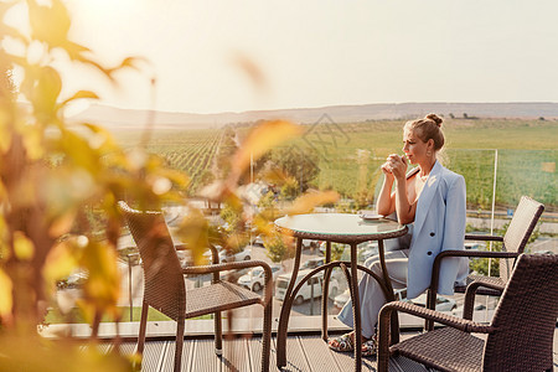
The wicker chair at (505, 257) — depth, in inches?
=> 170.4 in.
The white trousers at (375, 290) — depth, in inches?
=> 185.5 in.
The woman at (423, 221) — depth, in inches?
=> 175.0 in.
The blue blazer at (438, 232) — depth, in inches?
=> 175.1 in.
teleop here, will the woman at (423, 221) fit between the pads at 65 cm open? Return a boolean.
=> True
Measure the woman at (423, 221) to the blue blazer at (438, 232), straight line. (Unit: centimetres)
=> 9.9 cm.
